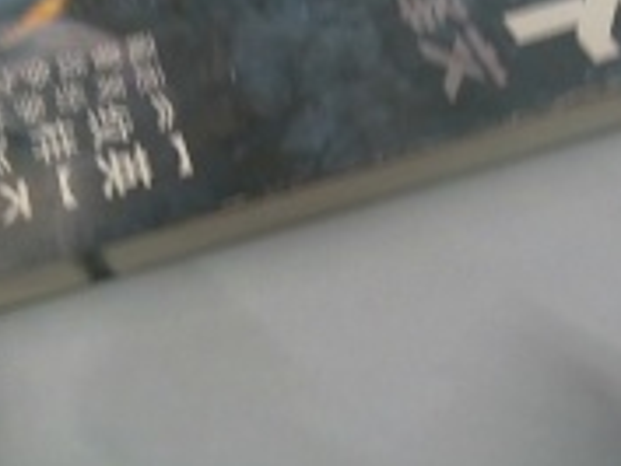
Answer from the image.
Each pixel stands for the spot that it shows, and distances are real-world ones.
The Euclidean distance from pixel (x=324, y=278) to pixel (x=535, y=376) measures 0.03 meters.
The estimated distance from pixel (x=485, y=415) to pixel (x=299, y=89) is 0.06 meters.
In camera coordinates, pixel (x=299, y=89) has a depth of 0.12 meters.
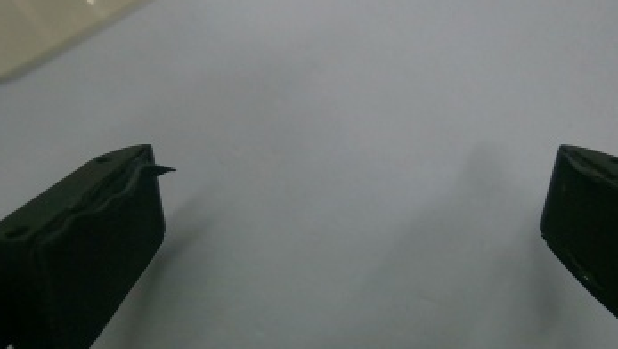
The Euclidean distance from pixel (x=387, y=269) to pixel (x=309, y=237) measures 0.02 meters.
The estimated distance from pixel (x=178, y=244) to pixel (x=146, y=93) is 0.05 meters.
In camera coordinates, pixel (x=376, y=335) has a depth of 0.09 meters.
